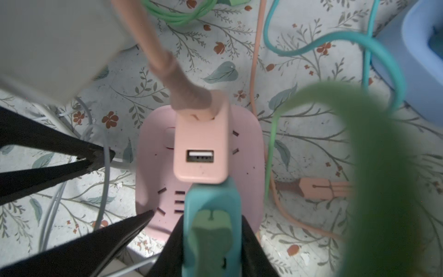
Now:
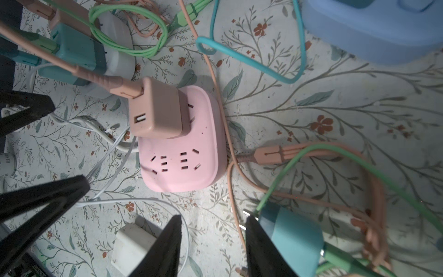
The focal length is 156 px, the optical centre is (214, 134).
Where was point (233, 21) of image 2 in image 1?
[294, 25]
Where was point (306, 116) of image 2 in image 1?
[358, 153]
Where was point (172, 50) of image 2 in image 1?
[207, 28]
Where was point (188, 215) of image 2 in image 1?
hidden
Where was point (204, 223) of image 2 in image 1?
hidden
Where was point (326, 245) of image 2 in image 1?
out of view
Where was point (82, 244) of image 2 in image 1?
out of view
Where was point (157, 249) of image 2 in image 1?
on the gripper
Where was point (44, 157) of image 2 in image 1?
out of view
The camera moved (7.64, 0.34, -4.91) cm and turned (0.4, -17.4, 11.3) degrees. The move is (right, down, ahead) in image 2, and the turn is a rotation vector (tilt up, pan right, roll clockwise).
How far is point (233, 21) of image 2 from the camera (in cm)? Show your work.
In image 1: (294, 25)
Lens distortion: small, but non-square pixels can throw off triangulation
Estimated depth ≈ 17.2 cm
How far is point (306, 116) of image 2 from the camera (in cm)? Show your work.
In image 1: (358, 153)
Lens distortion: small
Corrected for the turn = (358, 153) rotated by (-0.4, 17.4, -11.3) degrees = (487, 115)
Disparity in x = 487 - 306 = 181 px
Pixels from centre = 487 - 214 = 273 px
Depth = (focal length × move right - pixels from centre × move ahead) / disparity = (156 × 7.64 - 273 × (-4.91)) / 181 = (1191.84 - (-1340.43)) / 181 = 2532.27 / 181 = 14.0 cm
